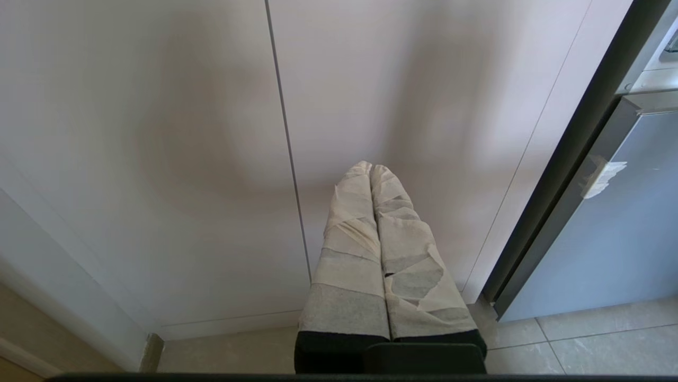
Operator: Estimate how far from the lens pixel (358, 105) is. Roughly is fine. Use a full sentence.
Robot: The distance from the camera to pixel (358, 105) is 57 centimeters.
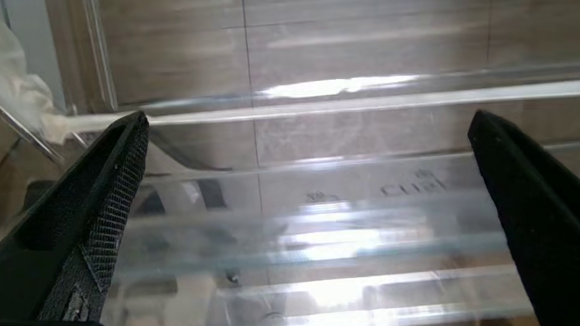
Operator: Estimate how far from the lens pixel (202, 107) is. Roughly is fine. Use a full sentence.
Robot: The distance from the camera to pixel (202, 107) is 109 centimeters.
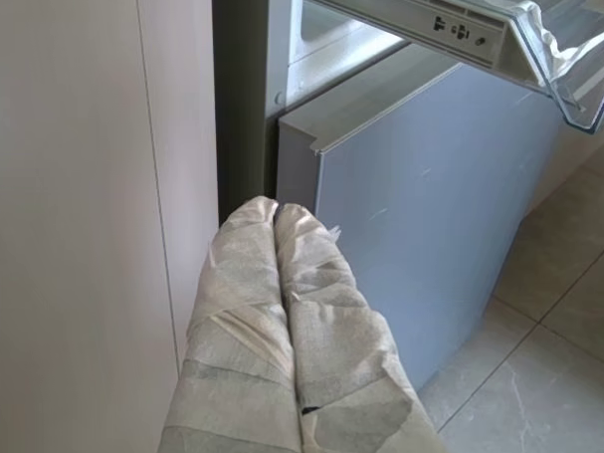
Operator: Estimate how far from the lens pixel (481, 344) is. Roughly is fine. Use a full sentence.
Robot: The distance from the camera to pixel (481, 344) is 142 centimeters.
